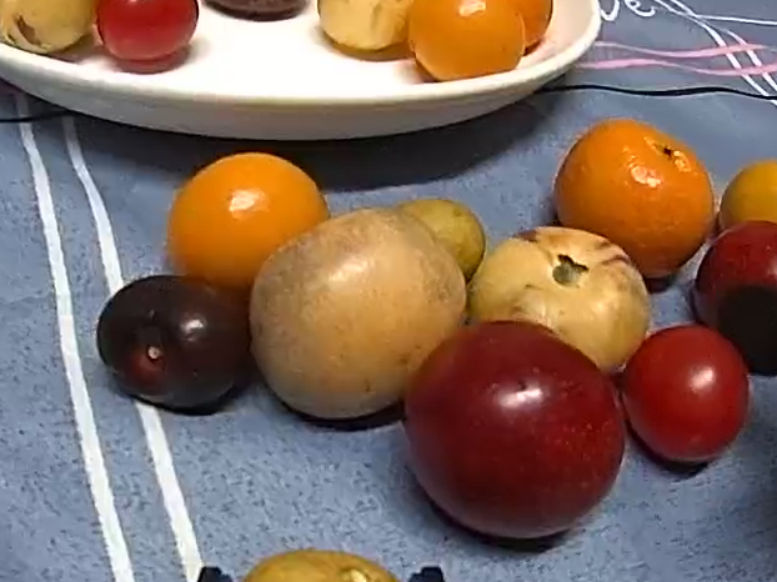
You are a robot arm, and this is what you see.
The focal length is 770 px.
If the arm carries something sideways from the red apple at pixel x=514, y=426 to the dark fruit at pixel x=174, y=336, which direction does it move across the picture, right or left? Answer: left
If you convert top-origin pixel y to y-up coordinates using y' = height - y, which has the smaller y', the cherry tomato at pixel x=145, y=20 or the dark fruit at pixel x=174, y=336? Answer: the dark fruit
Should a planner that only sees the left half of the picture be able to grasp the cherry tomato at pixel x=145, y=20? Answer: yes
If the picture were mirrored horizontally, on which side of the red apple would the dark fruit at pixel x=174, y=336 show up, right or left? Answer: right
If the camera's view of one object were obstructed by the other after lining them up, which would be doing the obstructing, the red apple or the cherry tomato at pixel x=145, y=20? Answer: the red apple
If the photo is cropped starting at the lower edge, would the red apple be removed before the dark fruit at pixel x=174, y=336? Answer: yes
